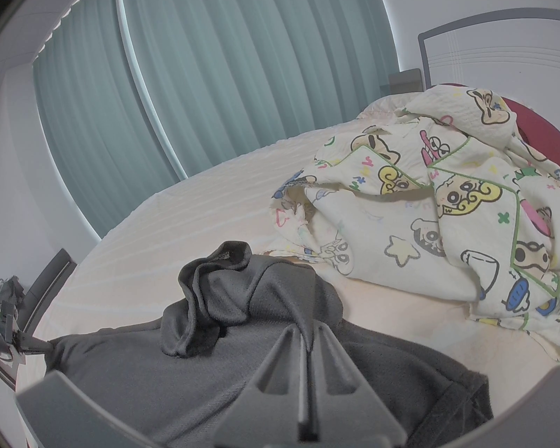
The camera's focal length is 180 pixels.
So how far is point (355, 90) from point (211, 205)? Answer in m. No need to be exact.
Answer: ~1.32 m
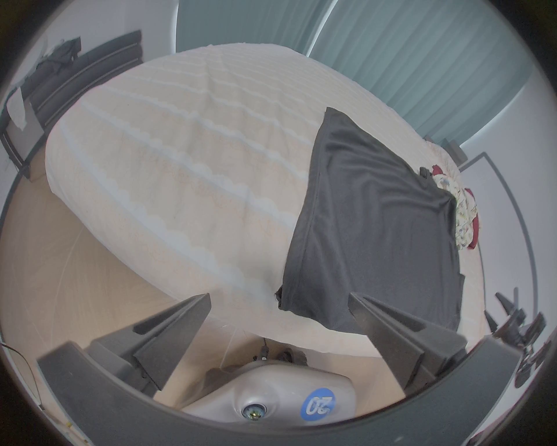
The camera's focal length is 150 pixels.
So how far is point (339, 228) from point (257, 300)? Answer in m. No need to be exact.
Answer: ~0.12 m
